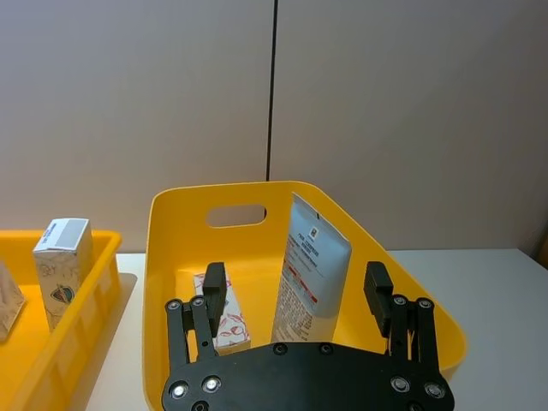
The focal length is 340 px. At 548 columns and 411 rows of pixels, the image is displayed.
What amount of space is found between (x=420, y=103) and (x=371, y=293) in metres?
0.343

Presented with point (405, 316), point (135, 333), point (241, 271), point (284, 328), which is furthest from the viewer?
point (241, 271)

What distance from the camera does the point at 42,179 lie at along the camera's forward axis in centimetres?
42.2

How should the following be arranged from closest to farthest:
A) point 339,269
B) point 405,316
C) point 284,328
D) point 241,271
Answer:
point 405,316, point 339,269, point 284,328, point 241,271

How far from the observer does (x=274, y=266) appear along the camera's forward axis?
1.544ft

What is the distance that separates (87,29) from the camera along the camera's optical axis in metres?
0.355

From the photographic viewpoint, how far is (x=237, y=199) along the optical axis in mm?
439

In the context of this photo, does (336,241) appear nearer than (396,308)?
No

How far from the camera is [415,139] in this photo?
445mm

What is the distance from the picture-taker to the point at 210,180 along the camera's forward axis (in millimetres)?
445

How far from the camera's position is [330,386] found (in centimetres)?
10.7

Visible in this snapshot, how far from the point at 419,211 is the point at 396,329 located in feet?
1.298

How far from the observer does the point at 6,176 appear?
41.6 centimetres

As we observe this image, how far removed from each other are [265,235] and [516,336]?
319 mm

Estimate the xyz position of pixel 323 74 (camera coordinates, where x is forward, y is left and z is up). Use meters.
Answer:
(0.399, -0.057, 0.157)

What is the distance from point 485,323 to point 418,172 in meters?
0.205

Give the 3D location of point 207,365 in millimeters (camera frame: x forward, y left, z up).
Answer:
(115, 23, -55)

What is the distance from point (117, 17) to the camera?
0.353m

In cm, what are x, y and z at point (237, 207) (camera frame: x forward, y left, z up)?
(46.3, 5.2, -0.3)

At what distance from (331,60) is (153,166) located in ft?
0.836

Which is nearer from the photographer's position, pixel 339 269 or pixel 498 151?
pixel 339 269

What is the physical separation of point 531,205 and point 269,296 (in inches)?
16.58

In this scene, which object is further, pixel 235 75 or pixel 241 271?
pixel 241 271
